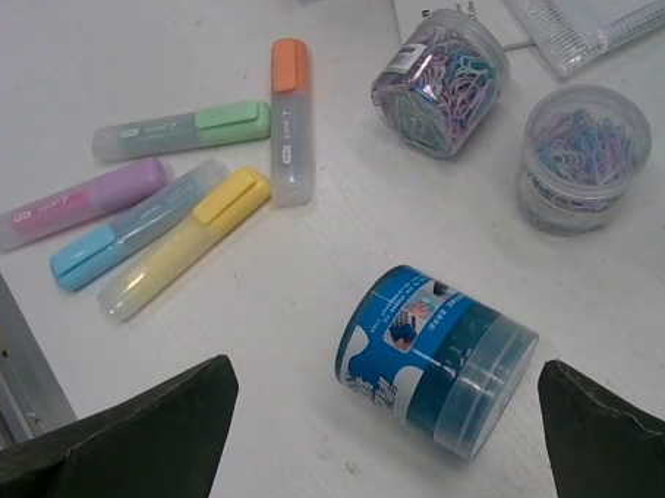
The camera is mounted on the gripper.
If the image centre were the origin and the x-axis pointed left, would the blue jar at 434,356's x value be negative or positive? negative
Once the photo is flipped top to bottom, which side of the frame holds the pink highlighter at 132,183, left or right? left
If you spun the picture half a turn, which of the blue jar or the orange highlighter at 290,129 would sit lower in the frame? the orange highlighter
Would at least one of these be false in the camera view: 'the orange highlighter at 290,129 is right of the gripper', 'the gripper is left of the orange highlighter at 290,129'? yes
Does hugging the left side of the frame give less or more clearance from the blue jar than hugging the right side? more
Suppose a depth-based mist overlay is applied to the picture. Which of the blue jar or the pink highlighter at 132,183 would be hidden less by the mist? the blue jar
